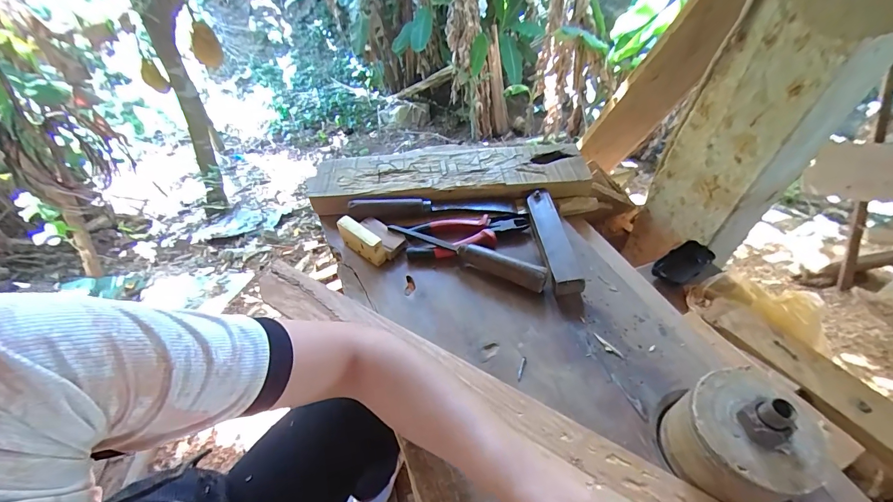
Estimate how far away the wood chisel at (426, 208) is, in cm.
60.8
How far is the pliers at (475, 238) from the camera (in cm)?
58.4
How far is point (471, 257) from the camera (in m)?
0.53
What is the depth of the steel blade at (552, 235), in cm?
56.0
